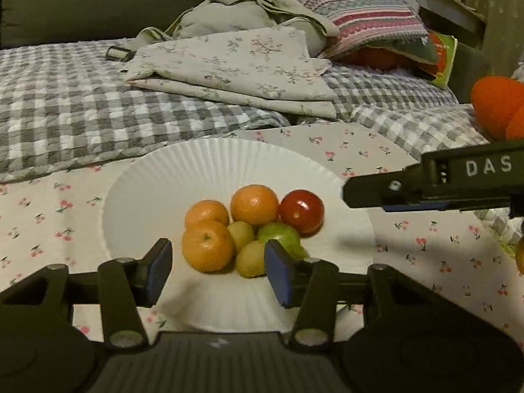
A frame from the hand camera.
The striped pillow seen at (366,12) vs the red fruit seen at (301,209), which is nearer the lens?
The red fruit
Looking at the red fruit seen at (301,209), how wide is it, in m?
0.039 meters
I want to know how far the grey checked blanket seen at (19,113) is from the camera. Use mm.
317 millimeters
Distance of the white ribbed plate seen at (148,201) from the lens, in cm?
26.0 centimeters
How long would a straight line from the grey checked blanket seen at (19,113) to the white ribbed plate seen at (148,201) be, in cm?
21.0 centimeters
